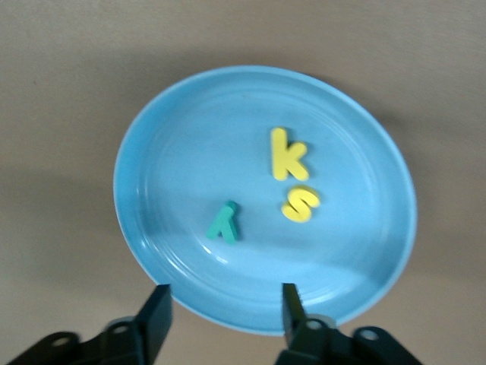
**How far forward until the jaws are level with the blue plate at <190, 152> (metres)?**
0.041 m

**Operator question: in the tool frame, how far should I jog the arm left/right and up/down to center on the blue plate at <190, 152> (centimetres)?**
Left by 2.7 cm, up by 8.1 cm

